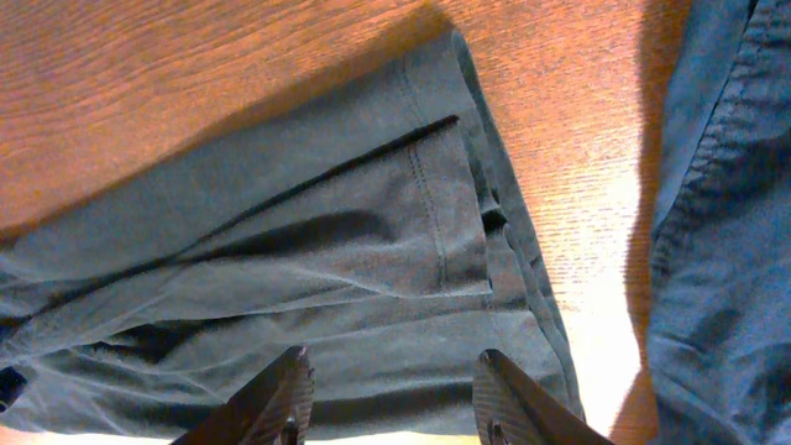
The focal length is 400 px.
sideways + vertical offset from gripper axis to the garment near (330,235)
You'd move 3.2cm to the left and 2.0cm down.
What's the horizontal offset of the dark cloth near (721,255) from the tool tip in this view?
It comes to 12.6cm to the right.
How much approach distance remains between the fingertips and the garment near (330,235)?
Roughly 11.1cm ahead of the tips.
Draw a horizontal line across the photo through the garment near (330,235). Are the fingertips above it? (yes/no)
No.
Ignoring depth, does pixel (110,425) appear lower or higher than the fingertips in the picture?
Pixel (110,425) is lower in the picture.
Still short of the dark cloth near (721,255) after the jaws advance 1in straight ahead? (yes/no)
Yes
